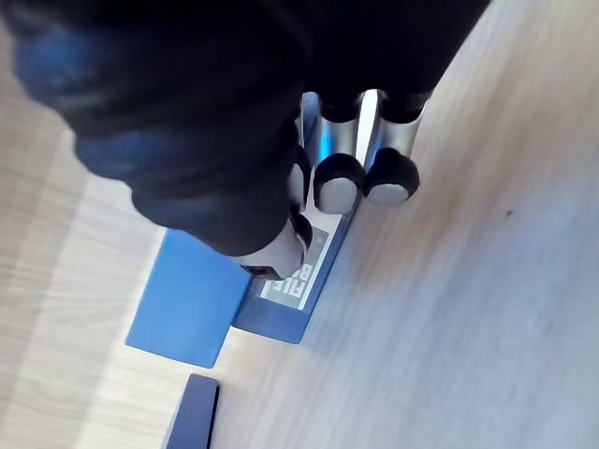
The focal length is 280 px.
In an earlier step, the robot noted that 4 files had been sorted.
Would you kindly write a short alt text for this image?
A robotic hand over a labelled blue item on a pale wooden surface.
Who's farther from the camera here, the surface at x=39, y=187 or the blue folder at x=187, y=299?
The surface at x=39, y=187, I'd say.
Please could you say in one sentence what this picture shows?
It shows a close view of a robot hand with dark fingertips at a blue labelled object on a light wood-look surface.
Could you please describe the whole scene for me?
A black and silver robotic hand reaches down over a blue item with a printed label, which rests on a light wood-grain surface. Another flat blue piece lies beside it, and part of a dark blue object shows at the bottom edge.
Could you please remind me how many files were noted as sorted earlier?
4 files
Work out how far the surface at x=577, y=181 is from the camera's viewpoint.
The depth is 65mm.
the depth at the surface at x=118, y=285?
Roughly 312mm from the viewpoint.
